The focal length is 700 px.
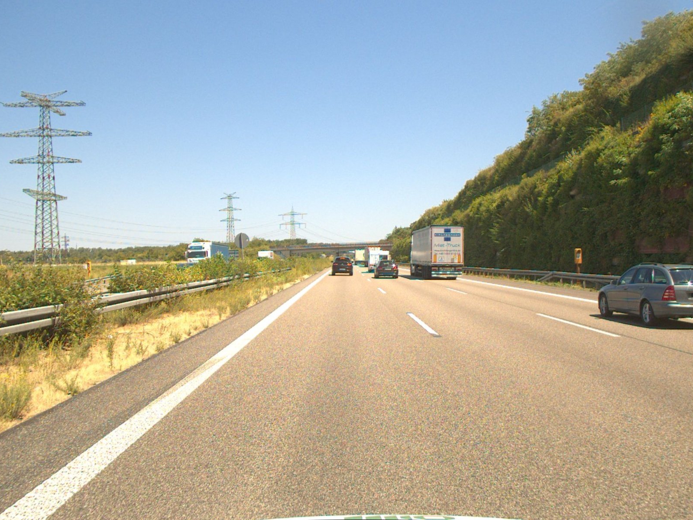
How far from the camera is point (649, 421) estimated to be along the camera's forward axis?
6649mm

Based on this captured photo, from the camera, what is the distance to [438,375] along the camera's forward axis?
364 inches

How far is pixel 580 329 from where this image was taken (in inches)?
604

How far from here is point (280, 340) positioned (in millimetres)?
13318

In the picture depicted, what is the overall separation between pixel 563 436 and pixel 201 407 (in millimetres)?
3592

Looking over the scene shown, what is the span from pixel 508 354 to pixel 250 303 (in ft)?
42.2

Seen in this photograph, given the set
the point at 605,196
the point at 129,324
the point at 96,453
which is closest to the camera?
the point at 96,453

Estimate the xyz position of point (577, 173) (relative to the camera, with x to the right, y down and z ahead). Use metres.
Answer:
(16.91, -6.00, 50.79)

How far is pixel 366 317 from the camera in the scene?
1848cm

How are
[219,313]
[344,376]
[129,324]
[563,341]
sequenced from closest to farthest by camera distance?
[344,376] → [563,341] → [129,324] → [219,313]

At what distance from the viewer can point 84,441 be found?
5883mm

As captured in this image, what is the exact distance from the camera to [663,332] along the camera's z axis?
14833 millimetres

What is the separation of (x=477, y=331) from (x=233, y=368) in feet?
23.0

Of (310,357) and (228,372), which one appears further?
(310,357)

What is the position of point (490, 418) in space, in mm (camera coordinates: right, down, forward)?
(1416, 1477, 6822)

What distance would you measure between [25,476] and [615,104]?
61.5 m

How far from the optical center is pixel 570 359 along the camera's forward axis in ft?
35.6

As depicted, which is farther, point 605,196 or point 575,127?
point 575,127

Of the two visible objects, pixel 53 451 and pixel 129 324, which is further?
pixel 129 324

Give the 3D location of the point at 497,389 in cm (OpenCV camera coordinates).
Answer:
(182, 149, 839)

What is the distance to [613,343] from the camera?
12.9 metres

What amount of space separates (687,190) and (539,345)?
80.3 ft

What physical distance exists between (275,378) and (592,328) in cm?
924
